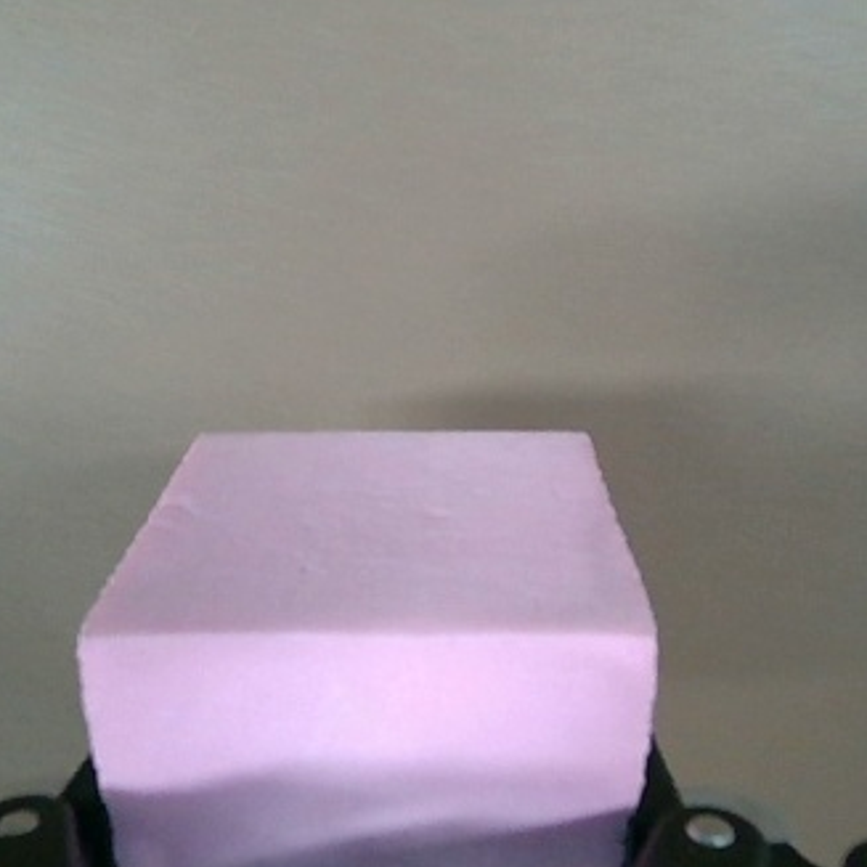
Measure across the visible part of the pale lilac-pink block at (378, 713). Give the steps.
Real size ≈ 6.1 cm
Endpoints: (88, 713), (650, 713)
Size in pixels = 650 - 88 = 562 px
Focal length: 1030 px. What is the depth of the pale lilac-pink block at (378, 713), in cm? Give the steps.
Depth = focal length × real size / size in pixels = 1030 × 6.1 / 562 = 11.2 cm
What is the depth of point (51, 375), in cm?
22.2
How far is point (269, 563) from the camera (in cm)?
12.2
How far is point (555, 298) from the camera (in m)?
0.220
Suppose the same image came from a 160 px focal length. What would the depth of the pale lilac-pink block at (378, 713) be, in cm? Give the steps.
Depth = focal length × real size / size in pixels = 160 × 6.1 / 562 = 1.7 cm
